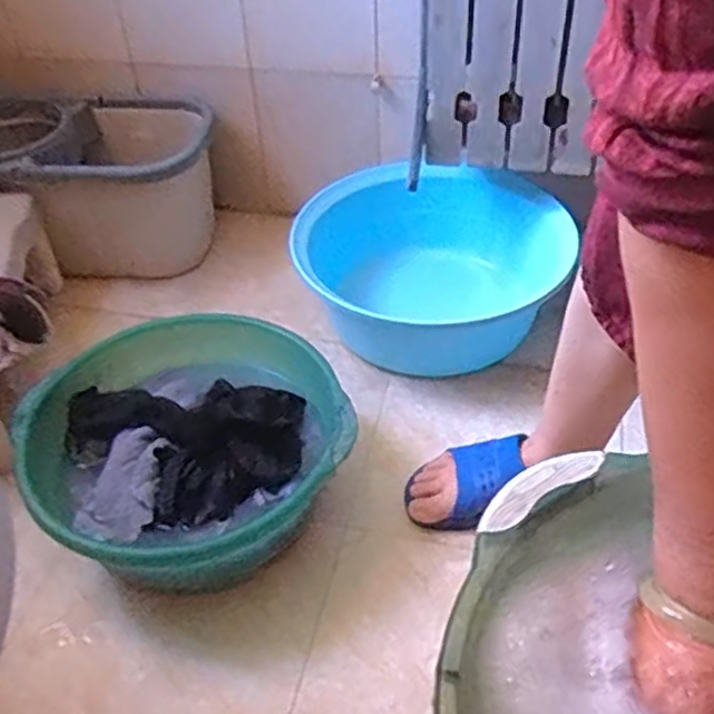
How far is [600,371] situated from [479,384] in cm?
31.7

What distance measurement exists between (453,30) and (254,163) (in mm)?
461

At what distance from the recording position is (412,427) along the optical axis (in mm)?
956

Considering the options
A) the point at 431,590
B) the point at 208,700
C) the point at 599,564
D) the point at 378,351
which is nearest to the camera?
the point at 599,564

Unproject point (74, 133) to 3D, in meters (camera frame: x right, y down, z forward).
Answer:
(-0.440, -0.348, 1.177)

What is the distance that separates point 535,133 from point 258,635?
69.8 centimetres

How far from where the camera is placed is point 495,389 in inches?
39.00

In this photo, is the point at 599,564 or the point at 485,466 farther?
the point at 485,466

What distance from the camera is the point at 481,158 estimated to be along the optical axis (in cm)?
102.4

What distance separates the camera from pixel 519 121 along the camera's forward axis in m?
0.979

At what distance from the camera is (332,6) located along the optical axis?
1127 millimetres

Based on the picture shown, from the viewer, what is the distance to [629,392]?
0.717 metres

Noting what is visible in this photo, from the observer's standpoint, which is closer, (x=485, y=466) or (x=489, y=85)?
(x=485, y=466)

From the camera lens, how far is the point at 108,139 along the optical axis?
47.58 inches

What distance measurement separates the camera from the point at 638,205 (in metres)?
0.283

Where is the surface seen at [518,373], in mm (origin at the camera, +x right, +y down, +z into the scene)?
(214, 22, 999)

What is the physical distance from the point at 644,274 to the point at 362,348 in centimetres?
76.1

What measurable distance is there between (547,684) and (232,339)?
61.0 centimetres

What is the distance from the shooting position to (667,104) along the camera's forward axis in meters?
0.242

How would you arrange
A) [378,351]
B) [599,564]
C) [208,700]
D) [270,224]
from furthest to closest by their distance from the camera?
1. [270,224]
2. [378,351]
3. [208,700]
4. [599,564]

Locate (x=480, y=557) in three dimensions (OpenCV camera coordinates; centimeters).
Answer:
(6.4, 10.4, 39.2)

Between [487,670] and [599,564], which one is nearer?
[487,670]

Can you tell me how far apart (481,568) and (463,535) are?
18.24 inches
